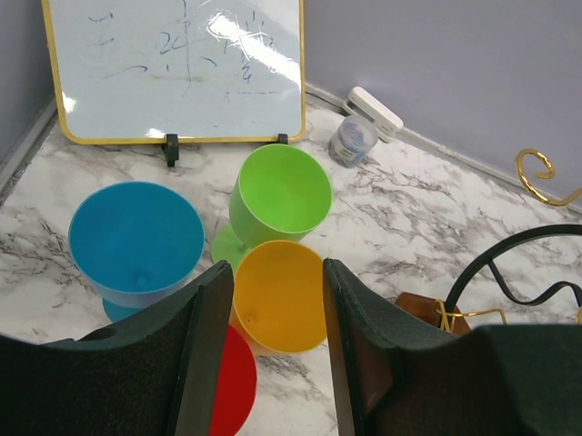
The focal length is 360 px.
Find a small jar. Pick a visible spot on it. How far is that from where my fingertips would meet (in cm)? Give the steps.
Where the fingertips would meet: at (277, 267), depth ≈ 14.9 cm
Small jar: at (355, 138), depth ≈ 51.0 cm
Ahead = object depth − fingertip depth = 51.0 − 14.9 = 36.1 cm
Right of the fingertips ≈ 9.4 cm
Down from the fingertips ≈ -13.9 cm
Total distance = √(ahead² + right² + down²) = √(36.1² + 9.4² + (-13.9)²) = 39.8 cm
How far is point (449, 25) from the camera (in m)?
0.481
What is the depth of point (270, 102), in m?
0.477
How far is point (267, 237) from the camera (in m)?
0.287
